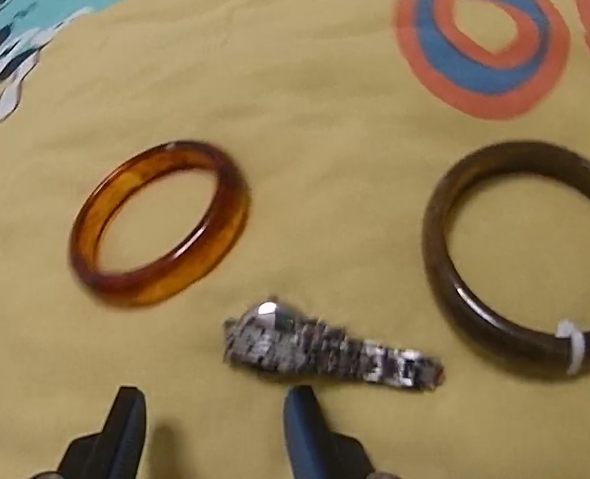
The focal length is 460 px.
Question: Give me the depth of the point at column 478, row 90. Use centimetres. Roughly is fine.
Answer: Roughly 16 centimetres.

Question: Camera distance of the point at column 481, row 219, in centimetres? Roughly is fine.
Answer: Roughly 13 centimetres.

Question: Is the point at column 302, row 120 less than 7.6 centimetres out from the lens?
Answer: No.

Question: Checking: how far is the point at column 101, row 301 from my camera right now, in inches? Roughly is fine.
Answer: Roughly 6 inches.

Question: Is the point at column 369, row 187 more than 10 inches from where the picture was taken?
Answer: No.

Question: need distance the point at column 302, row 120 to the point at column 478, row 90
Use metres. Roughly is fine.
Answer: Roughly 0.07 metres.

